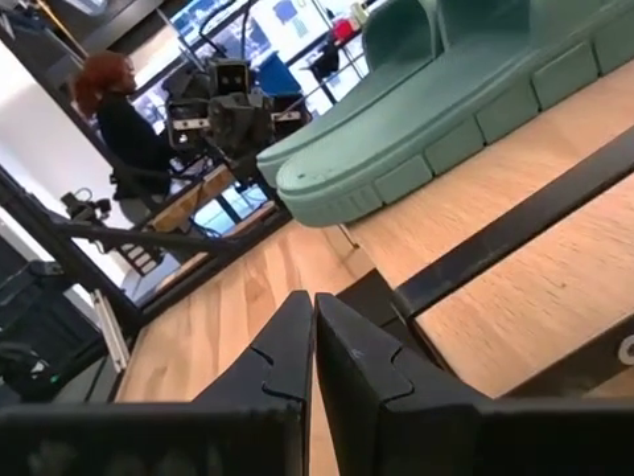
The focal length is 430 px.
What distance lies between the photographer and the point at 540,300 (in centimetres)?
11.6

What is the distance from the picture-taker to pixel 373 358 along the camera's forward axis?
0.073 m

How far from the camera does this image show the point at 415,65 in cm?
28.7

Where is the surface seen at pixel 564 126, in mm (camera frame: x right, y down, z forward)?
(95, -43, 173)

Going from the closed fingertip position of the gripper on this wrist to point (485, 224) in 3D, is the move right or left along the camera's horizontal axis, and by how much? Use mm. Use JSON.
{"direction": "right", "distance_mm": 57}

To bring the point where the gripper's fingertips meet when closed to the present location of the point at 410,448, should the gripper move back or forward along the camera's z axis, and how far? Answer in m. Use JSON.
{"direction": "back", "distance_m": 0.055}

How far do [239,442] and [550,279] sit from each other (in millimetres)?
108

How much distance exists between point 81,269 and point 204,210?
1148 millimetres

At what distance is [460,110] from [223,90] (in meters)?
0.445

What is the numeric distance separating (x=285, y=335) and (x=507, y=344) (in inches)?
2.44

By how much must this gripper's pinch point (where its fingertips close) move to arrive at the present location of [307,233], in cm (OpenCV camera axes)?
(-1.8, -2.6, 55.4)

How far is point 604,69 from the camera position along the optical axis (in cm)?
18.3

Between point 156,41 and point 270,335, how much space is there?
4.416m

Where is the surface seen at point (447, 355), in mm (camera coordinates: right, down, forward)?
(34, 31, 118)

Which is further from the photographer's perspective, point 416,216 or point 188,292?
point 188,292

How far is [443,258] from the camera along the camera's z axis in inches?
3.71

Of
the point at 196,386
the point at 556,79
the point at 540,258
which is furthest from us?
the point at 196,386

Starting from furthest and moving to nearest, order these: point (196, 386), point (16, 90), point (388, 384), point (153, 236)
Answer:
1. point (16, 90)
2. point (153, 236)
3. point (196, 386)
4. point (388, 384)

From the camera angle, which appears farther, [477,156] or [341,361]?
[477,156]

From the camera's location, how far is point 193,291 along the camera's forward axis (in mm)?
761

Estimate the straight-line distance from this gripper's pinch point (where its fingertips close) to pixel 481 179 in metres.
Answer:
0.102

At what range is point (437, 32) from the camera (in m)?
0.279

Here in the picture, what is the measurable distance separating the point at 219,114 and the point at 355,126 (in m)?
0.333

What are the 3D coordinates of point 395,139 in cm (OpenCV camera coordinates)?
(3.5, -4.4, 19.8)

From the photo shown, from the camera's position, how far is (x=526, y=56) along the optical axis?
185 millimetres

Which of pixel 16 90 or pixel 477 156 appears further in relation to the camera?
pixel 16 90

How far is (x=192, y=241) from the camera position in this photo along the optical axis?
727mm
